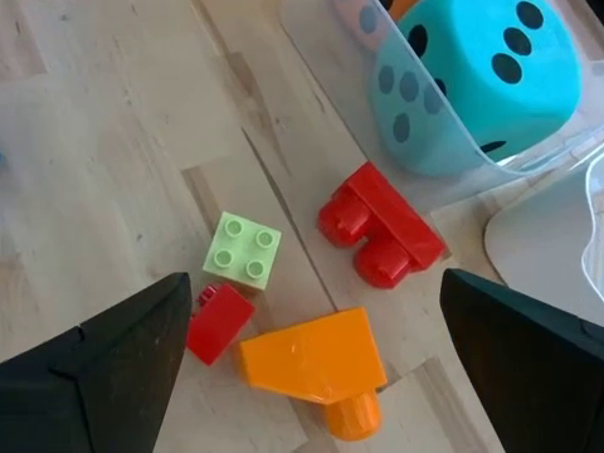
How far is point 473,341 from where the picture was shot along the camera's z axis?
0.307 feet

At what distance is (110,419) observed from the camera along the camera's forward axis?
0.214ft

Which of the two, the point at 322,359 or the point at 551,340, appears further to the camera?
the point at 322,359

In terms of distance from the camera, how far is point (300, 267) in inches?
8.97

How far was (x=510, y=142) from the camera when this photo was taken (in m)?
0.221

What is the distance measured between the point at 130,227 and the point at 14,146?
2.83 inches

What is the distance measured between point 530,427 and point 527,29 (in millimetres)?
203

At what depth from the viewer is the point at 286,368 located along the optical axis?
0.180 metres

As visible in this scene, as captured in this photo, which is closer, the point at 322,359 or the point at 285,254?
the point at 322,359

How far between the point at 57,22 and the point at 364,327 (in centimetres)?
24.0

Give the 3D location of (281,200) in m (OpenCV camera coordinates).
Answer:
(-0.012, -0.015, 0.236)

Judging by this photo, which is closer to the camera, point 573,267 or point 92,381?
point 92,381

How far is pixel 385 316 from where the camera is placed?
0.767ft

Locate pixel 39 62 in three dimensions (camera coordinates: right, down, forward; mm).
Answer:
(-145, -91, 219)

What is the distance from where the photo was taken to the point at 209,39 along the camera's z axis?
0.254 meters

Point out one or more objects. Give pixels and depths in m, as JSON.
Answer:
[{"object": "small red block", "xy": [217, 321], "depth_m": 0.176}, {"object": "orange block", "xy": [308, 355], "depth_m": 0.184}, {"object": "light green block", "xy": [239, 247], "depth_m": 0.201}]

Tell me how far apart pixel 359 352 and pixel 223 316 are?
0.214 feet

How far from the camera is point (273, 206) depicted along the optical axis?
23.4 centimetres
